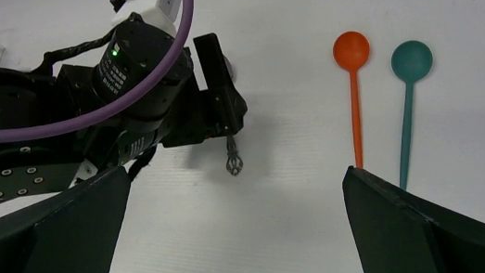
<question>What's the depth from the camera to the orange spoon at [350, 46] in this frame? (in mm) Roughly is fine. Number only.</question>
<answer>421</answer>
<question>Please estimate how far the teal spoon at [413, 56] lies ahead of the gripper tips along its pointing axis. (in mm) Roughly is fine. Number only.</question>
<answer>233</answer>
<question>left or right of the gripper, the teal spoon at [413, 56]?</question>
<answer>right</answer>
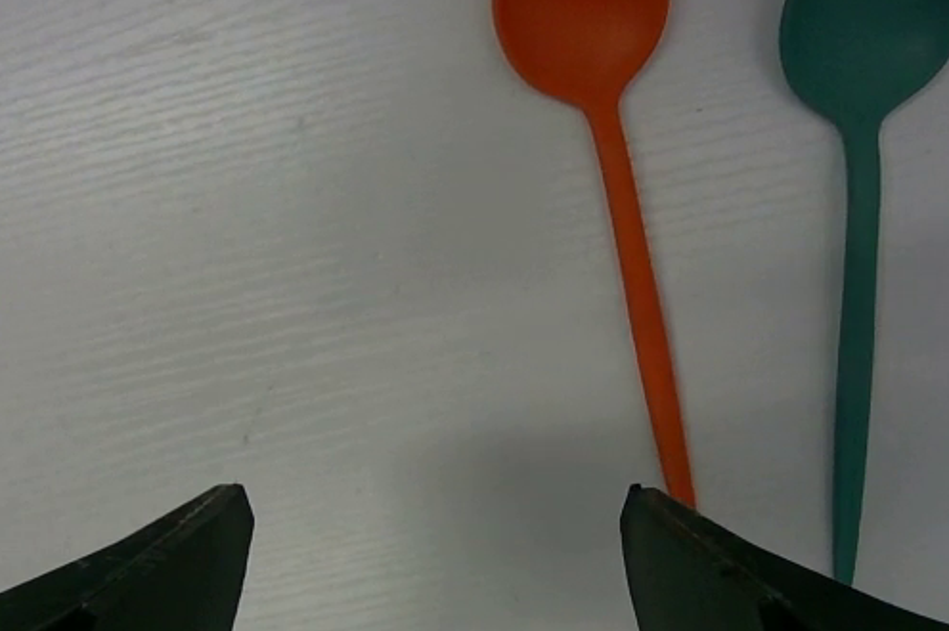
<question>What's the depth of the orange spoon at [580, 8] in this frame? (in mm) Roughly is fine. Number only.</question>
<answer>171</answer>
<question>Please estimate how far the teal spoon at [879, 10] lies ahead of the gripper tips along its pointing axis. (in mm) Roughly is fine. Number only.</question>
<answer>91</answer>
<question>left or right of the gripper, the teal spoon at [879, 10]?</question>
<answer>right</answer>
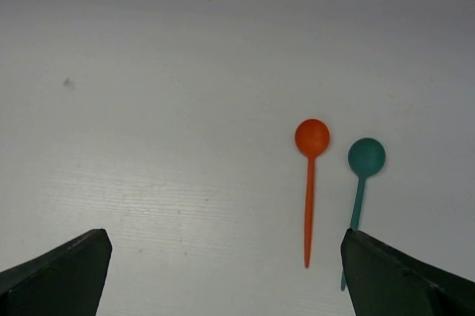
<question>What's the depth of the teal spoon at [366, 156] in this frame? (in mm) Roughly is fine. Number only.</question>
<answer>445</answer>
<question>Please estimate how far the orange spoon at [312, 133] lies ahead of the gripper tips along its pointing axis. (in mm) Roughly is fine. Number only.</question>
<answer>267</answer>
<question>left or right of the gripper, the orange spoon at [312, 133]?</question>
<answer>right</answer>
